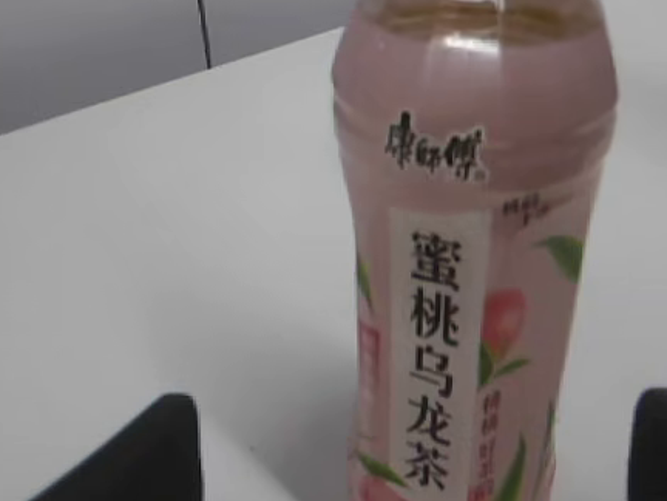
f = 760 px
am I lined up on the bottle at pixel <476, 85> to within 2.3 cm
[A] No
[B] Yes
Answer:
A
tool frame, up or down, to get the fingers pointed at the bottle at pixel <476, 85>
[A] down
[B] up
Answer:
B
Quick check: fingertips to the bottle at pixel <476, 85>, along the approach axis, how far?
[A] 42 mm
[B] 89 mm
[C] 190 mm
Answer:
A
